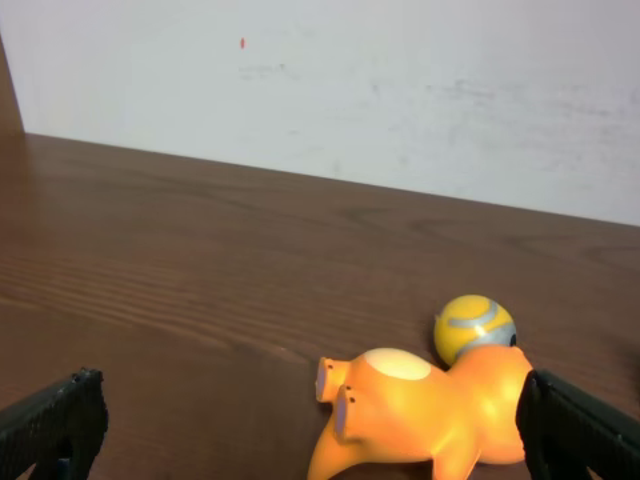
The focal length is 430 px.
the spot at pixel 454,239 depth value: 20.2 in
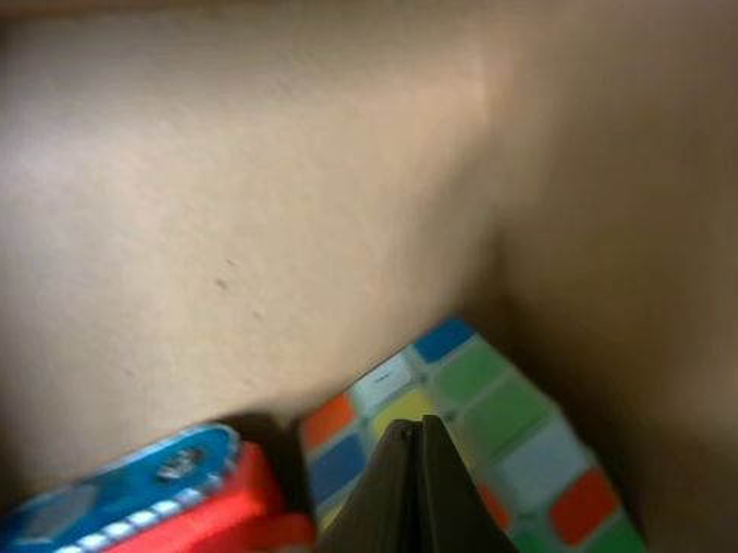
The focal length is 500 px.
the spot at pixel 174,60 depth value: 4.7 in
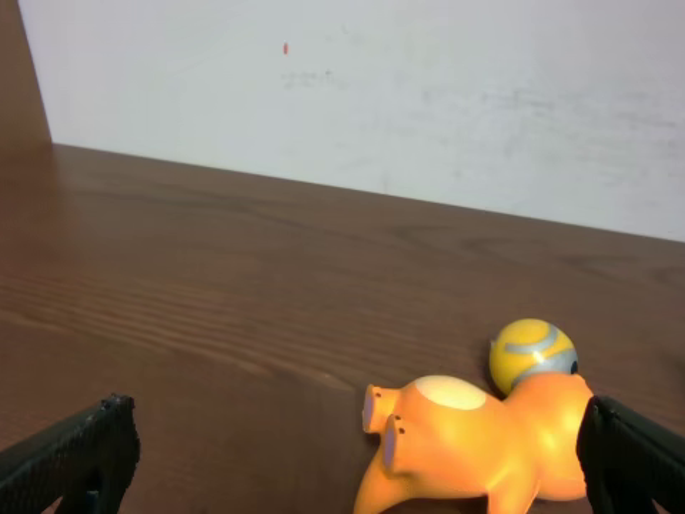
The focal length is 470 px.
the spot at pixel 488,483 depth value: 8.6 in
